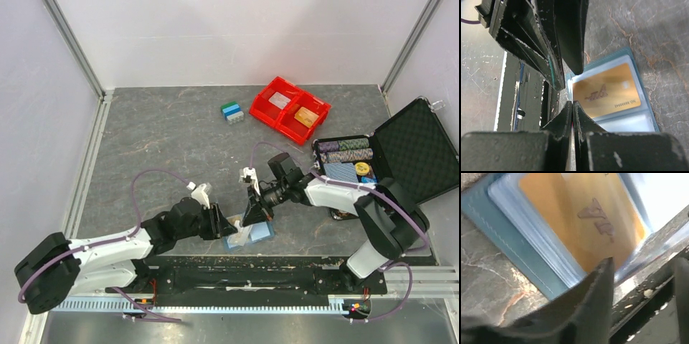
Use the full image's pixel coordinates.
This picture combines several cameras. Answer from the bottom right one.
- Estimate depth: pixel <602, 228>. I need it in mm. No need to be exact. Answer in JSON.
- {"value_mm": 182}
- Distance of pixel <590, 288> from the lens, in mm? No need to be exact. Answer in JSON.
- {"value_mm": 110}
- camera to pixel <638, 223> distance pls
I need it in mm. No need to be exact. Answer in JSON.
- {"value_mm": 200}
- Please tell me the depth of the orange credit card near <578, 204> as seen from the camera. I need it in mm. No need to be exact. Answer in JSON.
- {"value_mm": 170}
